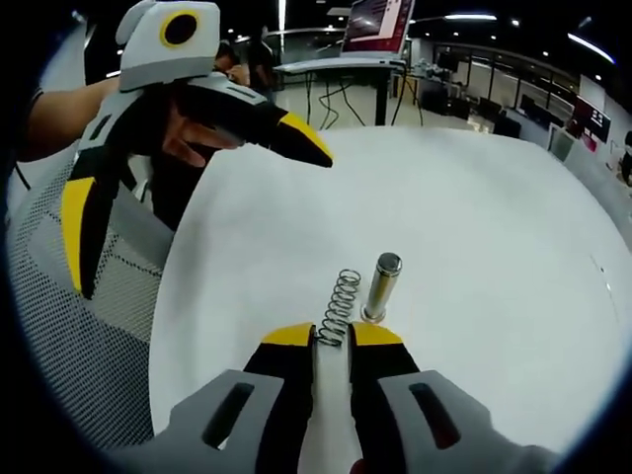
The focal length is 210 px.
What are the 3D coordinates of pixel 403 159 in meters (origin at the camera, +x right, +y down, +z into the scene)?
(0.119, -0.112, 0.284)

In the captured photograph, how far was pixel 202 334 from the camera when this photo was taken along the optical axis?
0.12 metres

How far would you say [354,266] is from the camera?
158 mm

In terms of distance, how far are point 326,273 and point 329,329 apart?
4.5 cm

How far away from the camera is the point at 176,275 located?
157 mm

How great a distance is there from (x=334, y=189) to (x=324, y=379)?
0.19 m

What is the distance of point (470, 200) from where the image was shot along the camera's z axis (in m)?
0.21

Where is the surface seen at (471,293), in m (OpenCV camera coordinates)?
(0.115, 0.046, 0.129)

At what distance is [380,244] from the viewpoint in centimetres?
17.2

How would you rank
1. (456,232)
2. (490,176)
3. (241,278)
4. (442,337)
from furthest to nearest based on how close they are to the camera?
(490,176) → (456,232) → (241,278) → (442,337)

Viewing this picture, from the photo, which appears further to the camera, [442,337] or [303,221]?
[303,221]

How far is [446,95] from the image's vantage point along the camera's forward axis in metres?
3.27

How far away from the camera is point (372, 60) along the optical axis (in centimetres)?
32.0

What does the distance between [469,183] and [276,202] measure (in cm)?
26.2

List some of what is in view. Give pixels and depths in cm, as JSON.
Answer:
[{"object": "spring", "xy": [341, 303], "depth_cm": 13.5}, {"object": "pin", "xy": [380, 286], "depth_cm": 9.5}]

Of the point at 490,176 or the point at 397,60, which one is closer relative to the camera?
the point at 490,176

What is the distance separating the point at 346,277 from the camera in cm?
14.9

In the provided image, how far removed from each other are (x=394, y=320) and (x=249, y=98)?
0.18 metres
